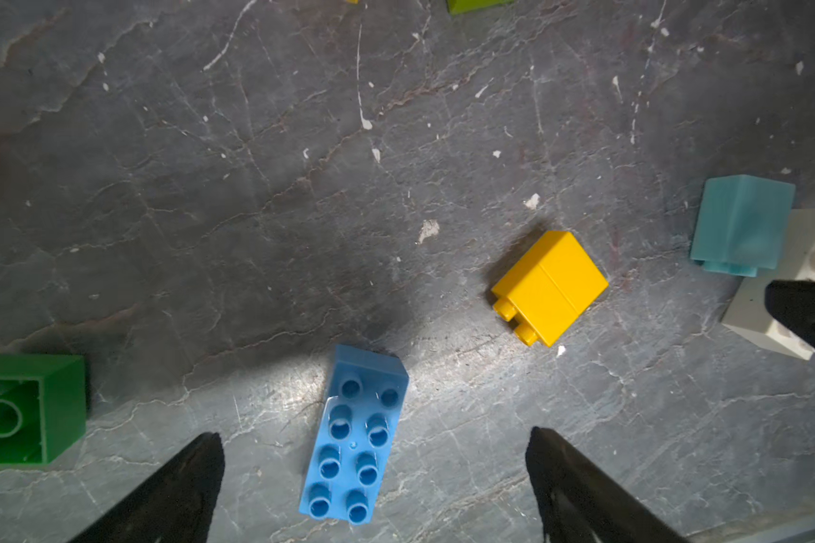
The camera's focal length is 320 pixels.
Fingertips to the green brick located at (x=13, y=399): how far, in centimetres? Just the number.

12.9

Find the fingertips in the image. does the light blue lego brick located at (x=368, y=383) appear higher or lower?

higher

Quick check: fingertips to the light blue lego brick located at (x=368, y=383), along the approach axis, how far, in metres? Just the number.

0.035

